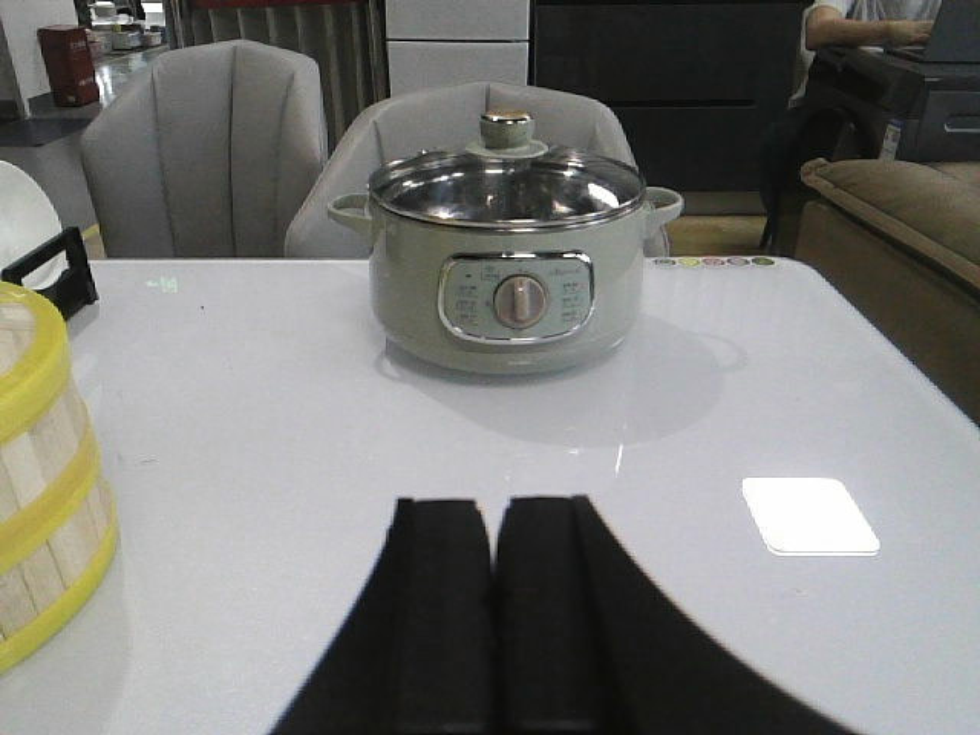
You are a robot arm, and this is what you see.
How wide should I open the fingers to get around the grey cooking pot (inches)? Tell me briefly.
Answer: The real width of the grey cooking pot is roughly 9.8 inches.
How far is the grey cooking pot from where the picture was taken (inches)? Tell me briefly.
Answer: The camera sees the grey cooking pot at a depth of 21.9 inches.
